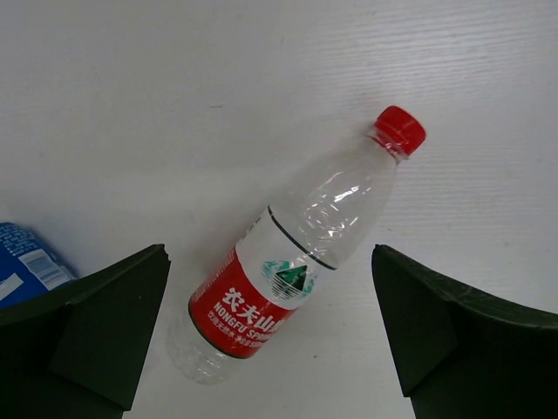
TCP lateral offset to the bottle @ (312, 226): right by 2.5 centimetres
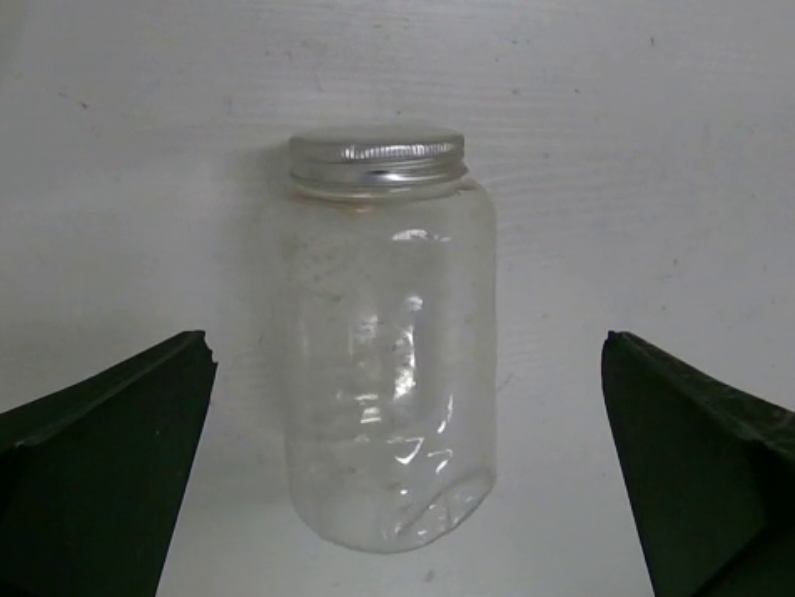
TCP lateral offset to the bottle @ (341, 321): left by 2.4 centimetres
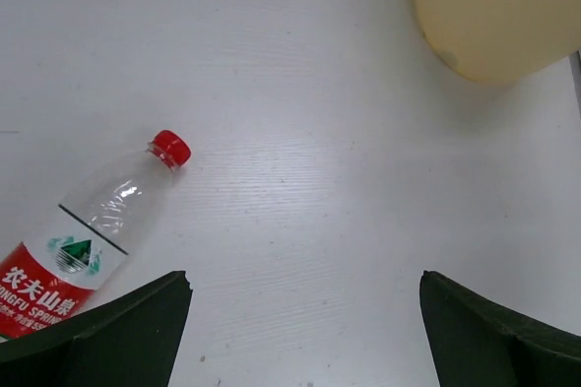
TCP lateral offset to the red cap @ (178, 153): left by 11.1 centimetres
